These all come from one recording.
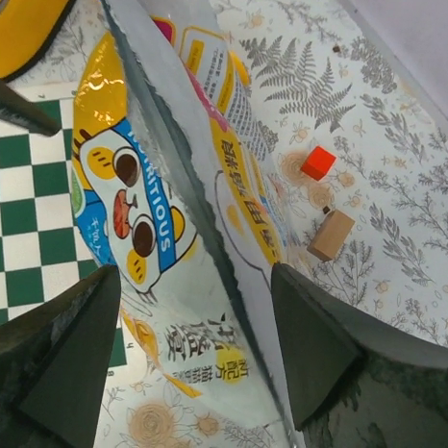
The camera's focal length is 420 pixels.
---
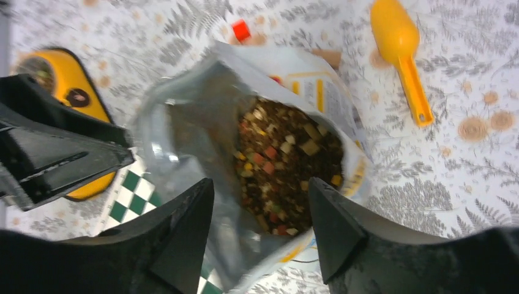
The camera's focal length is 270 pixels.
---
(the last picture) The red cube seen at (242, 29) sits 16.4 inches from the gripper's fingertips.
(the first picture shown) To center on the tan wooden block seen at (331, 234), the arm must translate right.
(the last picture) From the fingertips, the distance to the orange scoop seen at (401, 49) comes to 15.3 inches.
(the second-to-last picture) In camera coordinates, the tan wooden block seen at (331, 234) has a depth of 17.3 inches.
